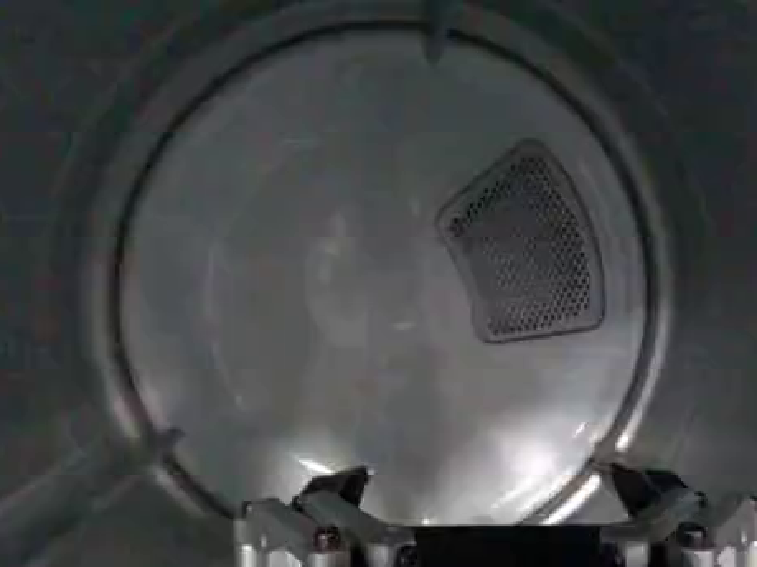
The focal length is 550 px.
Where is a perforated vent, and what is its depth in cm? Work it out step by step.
Pixel: (526, 246)
Edge pixels: (493, 164), (554, 333)
Size in the image = √((554 - 493)² + (333 - 164)²) = 180 px
Actual size ≈ 19.3 cm
Depth = focal length · actual size / size in the image = 550 · 19.3 / 180 = 59.0 cm
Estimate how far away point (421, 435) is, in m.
0.606
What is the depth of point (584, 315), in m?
0.592
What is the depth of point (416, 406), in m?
0.606
